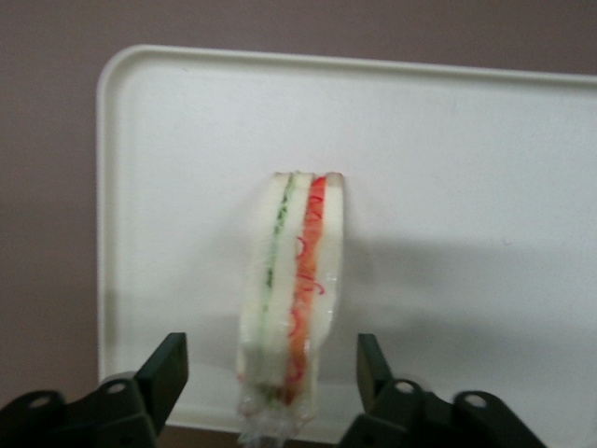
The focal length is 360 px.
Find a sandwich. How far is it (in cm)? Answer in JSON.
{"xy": [294, 280], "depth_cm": 18.6}
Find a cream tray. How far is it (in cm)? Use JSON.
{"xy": [465, 187], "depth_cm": 23.9}
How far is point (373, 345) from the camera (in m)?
0.14
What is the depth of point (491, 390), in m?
0.26
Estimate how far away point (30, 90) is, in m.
0.25
